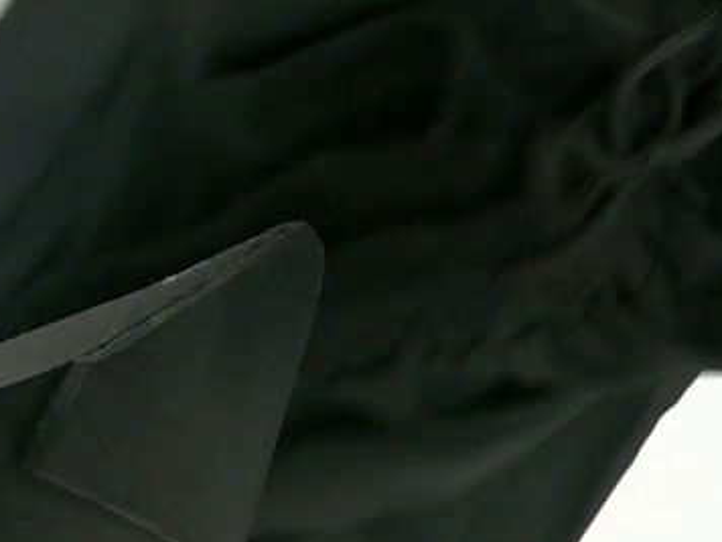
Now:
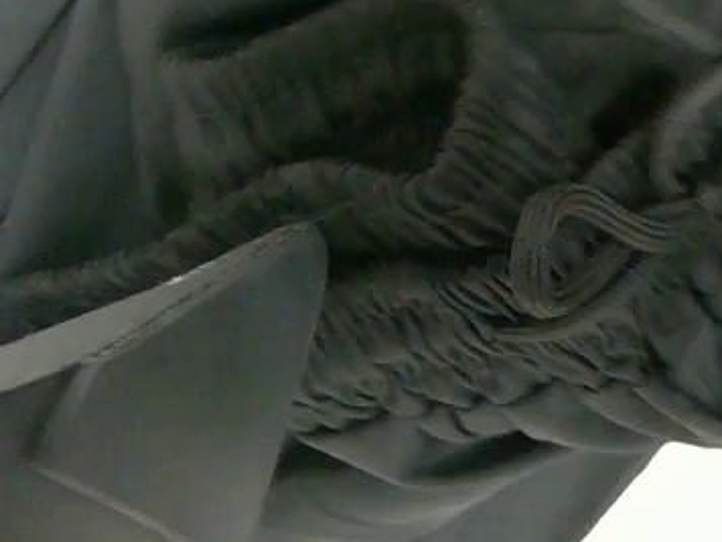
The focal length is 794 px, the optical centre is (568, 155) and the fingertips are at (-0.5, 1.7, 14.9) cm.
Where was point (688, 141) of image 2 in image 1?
[635, 109]
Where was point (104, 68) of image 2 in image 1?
[158, 92]
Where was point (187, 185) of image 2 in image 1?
[226, 178]
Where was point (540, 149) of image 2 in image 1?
[516, 127]
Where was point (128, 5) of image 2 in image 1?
[179, 43]
